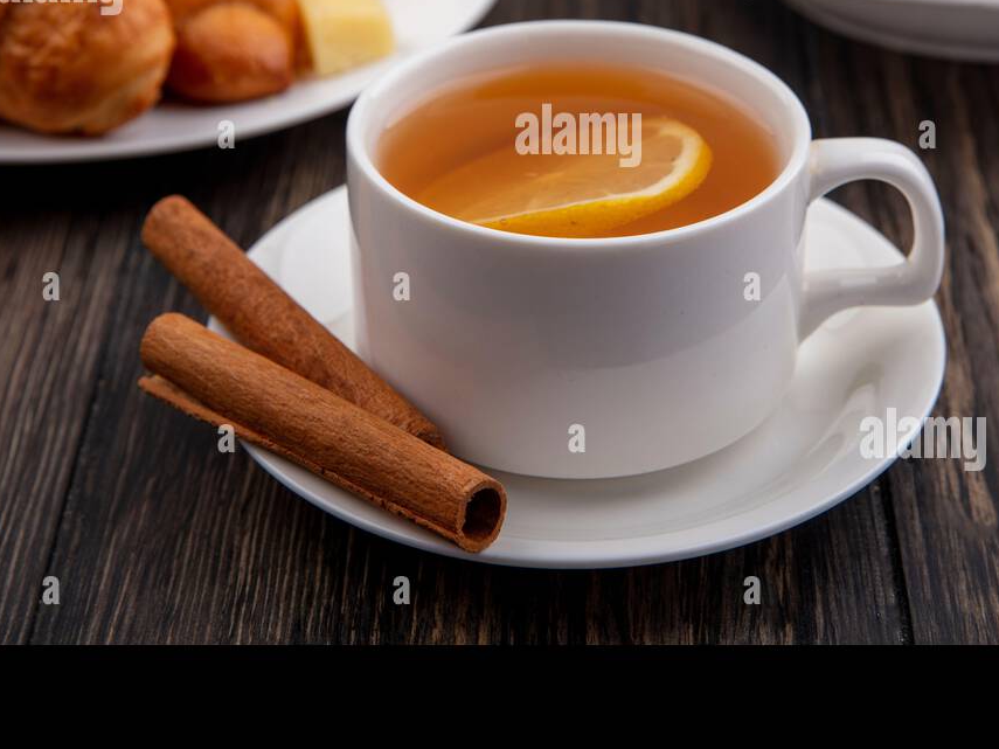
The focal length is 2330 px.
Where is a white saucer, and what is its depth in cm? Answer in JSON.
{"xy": [691, 491], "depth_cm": 44.6}
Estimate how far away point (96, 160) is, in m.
0.580
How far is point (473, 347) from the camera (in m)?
0.439
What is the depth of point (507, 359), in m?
0.437
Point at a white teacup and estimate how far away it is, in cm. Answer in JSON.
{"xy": [610, 298], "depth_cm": 42.8}
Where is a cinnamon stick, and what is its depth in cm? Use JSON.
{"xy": [320, 430], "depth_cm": 43.7}
